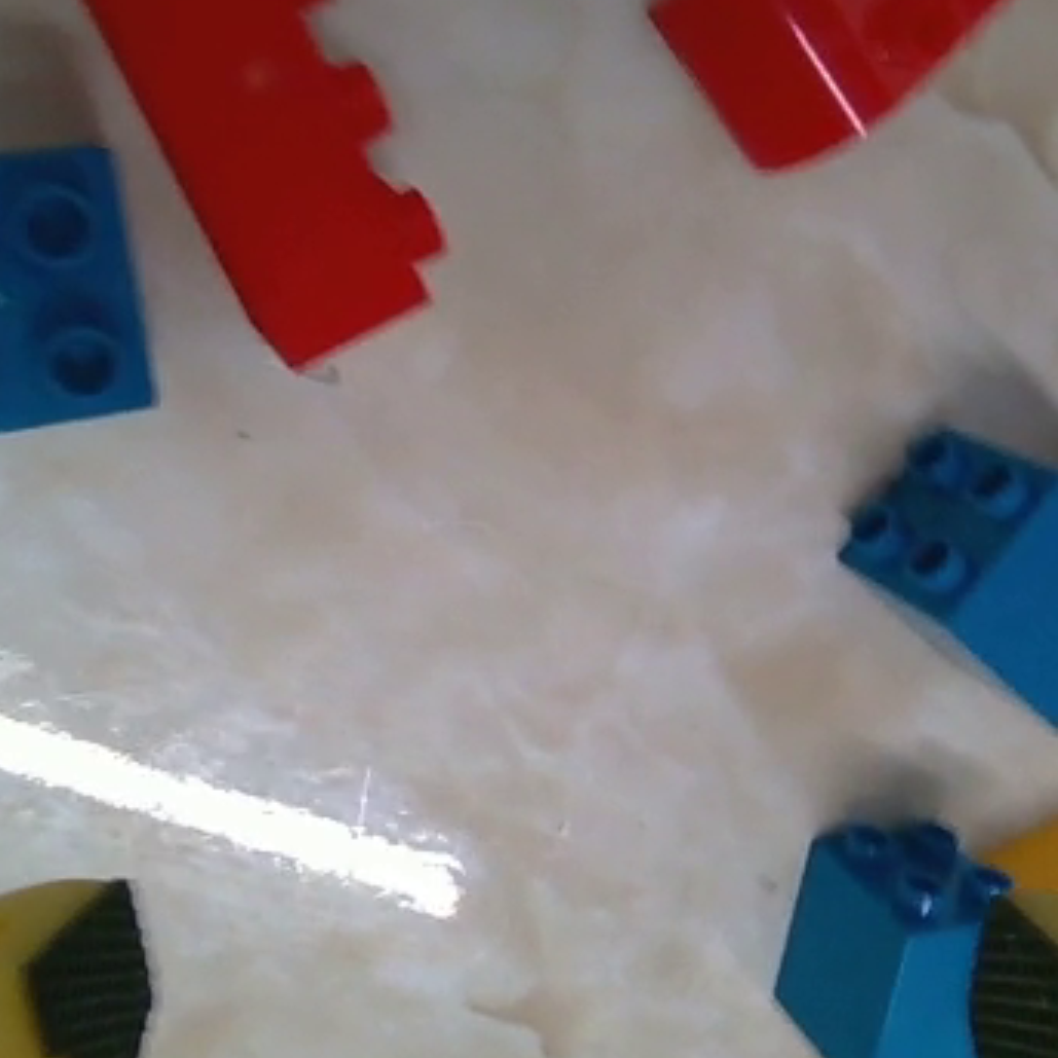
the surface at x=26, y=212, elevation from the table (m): 0.020
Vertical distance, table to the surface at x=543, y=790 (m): 0.000
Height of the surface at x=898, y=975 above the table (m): 0.031
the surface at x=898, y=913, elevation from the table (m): 0.026
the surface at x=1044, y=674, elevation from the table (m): 0.031
